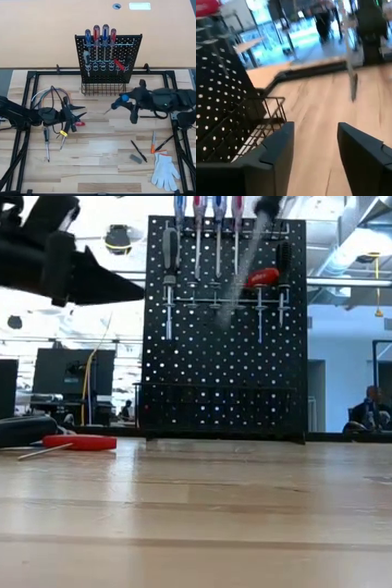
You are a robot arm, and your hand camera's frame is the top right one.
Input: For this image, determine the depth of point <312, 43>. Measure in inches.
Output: About 181.3 in.
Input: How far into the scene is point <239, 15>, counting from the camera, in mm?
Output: 4285 mm.
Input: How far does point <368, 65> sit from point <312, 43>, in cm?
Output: Just about 425.2 cm.
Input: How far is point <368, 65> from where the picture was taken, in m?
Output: Roughly 0.571 m from the viewpoint.
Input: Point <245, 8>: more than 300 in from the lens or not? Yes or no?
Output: no
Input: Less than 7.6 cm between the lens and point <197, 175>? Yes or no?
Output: yes
